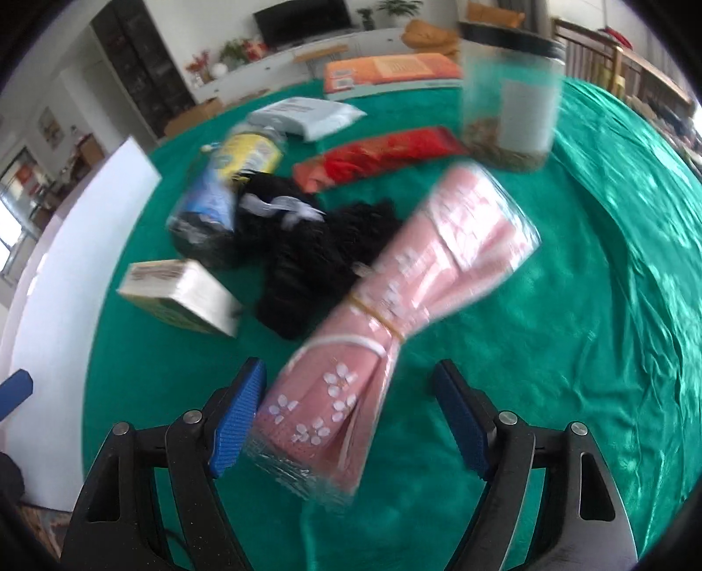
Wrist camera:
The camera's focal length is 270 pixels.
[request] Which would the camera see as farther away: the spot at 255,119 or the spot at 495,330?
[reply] The spot at 255,119, it's more distant.
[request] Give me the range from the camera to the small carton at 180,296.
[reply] That's 11.7 centimetres.
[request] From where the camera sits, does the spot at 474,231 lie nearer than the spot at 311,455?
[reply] no
